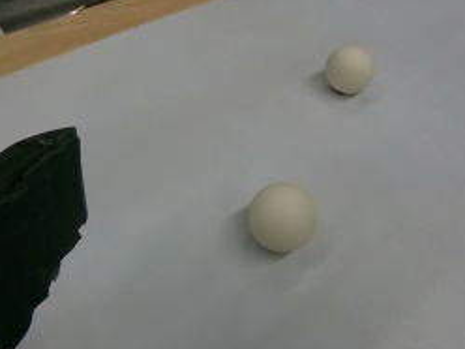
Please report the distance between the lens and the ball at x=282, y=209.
I'd estimate 223 mm.
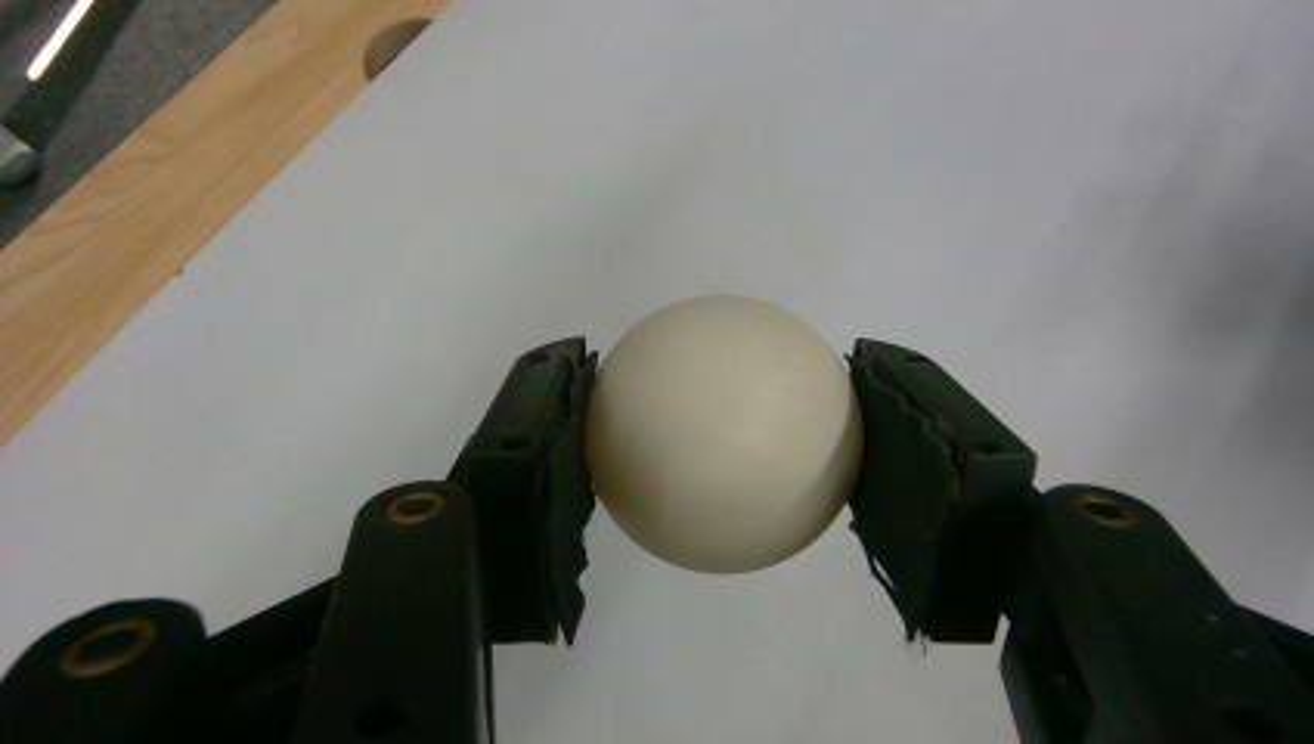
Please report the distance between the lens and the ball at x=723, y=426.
I'd estimate 85 mm.
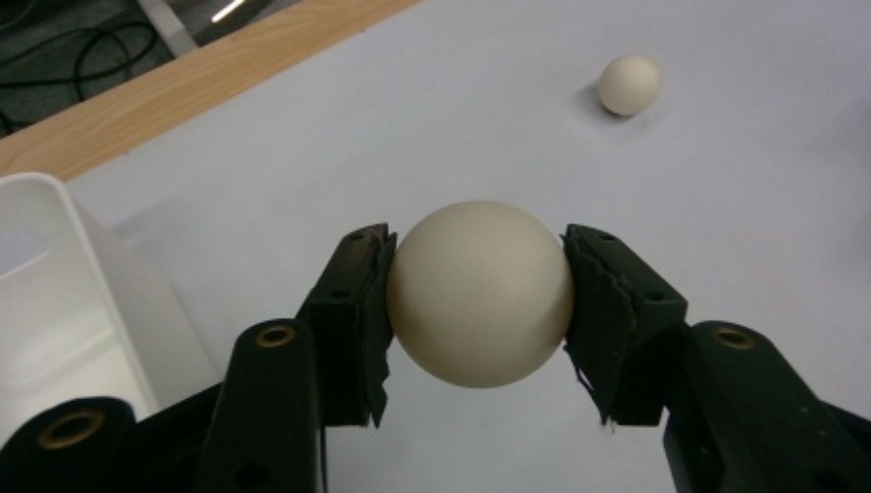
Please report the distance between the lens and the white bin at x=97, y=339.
I'd estimate 242 mm.
